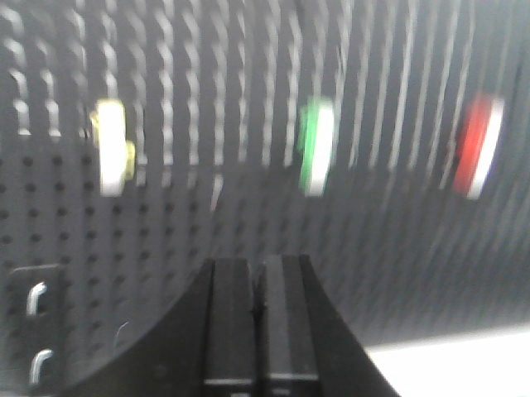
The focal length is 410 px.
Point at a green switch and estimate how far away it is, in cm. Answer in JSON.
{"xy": [316, 146], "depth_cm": 27.5}
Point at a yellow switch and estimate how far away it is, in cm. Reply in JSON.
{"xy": [112, 146], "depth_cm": 24.1}
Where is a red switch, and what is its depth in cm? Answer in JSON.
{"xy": [478, 148], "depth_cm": 33.2}
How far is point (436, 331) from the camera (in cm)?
38.7
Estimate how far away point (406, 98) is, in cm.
31.6
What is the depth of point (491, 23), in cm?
31.8
